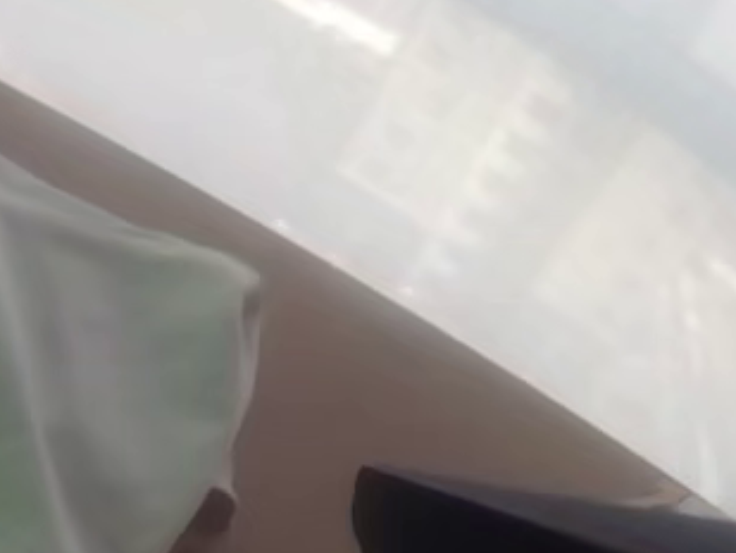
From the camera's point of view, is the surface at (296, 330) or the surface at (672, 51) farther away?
The surface at (672, 51).
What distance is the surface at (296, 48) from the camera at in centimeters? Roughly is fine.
68 cm.
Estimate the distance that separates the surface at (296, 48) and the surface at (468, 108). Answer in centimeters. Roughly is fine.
15 cm.
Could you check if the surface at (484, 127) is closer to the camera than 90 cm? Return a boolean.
True
